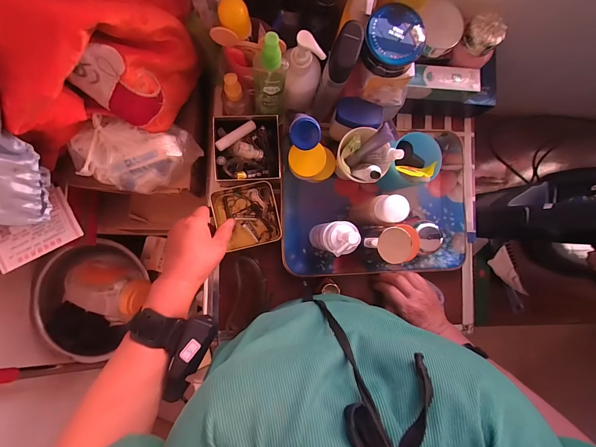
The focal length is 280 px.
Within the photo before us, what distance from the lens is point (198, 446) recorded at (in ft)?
0.566

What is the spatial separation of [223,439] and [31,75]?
0.347 m

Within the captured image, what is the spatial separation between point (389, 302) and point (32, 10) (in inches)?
21.63

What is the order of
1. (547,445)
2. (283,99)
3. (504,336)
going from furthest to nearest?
(504,336)
(283,99)
(547,445)

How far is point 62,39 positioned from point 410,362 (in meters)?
0.396

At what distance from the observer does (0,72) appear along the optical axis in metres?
0.264

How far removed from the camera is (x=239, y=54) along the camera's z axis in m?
0.359

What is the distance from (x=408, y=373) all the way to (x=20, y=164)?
447 mm

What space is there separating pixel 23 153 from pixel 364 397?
434 mm

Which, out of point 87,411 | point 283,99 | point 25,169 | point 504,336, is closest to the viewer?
point 87,411

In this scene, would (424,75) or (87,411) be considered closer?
(87,411)

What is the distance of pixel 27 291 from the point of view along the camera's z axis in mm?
698

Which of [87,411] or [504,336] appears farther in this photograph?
[504,336]

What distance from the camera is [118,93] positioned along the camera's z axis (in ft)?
1.080

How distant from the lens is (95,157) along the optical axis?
363mm

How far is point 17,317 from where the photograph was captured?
0.689m

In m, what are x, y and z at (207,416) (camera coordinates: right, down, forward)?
(-0.057, 0.123, 0.179)

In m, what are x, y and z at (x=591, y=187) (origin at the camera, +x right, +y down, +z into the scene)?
(0.414, -0.051, 0.398)

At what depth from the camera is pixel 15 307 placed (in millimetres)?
686

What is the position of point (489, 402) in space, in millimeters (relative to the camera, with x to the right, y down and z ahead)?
(124, 116, 182)

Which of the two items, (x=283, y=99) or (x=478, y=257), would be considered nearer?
(x=283, y=99)

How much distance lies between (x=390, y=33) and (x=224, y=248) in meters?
0.344

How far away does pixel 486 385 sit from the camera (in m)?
0.191
